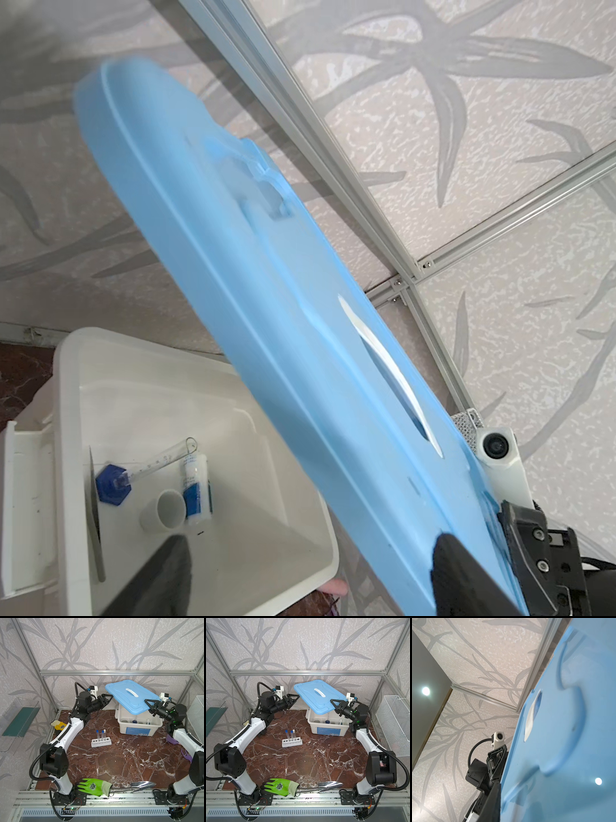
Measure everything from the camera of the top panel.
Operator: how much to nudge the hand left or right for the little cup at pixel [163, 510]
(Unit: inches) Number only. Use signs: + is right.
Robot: -7.1
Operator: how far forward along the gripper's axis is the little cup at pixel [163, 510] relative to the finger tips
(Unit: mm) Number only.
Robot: 275
